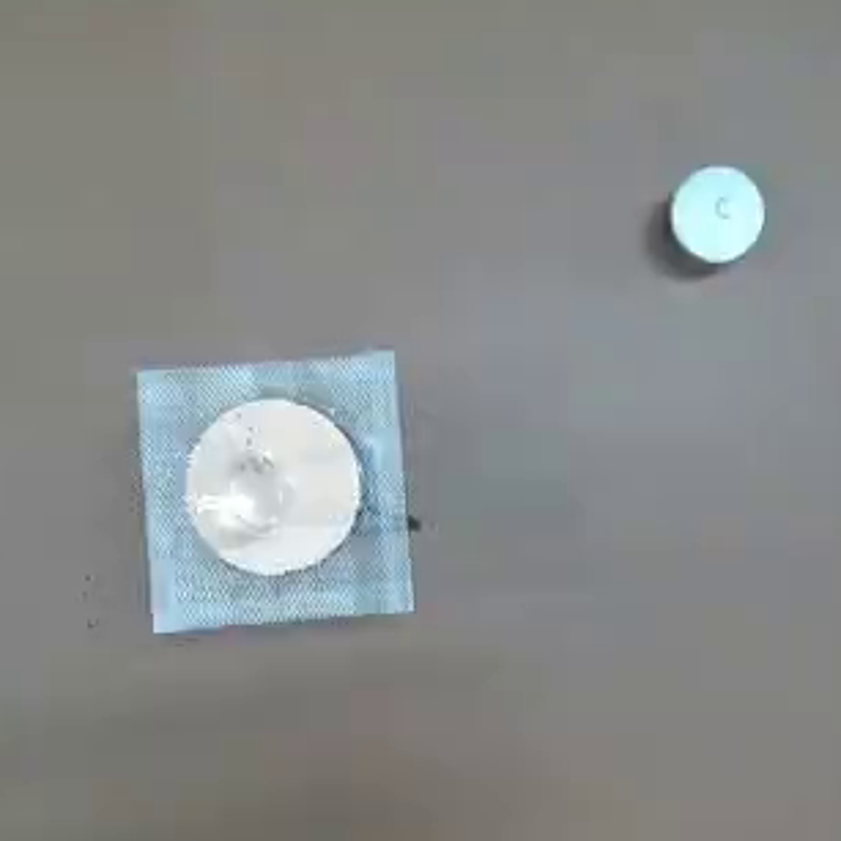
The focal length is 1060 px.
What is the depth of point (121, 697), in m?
0.643
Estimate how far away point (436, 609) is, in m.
0.638
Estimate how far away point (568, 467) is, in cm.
63.2
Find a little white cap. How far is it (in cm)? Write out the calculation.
Position in the image: (716, 209)
Opposite edges: (716, 168), (716, 264)
Apparent size = 264 - 168 = 96 px
True size ≈ 5.3 cm
Depth = focal length × true size / apparent size = 1060 × 5.3 / 96 = 58.5 cm
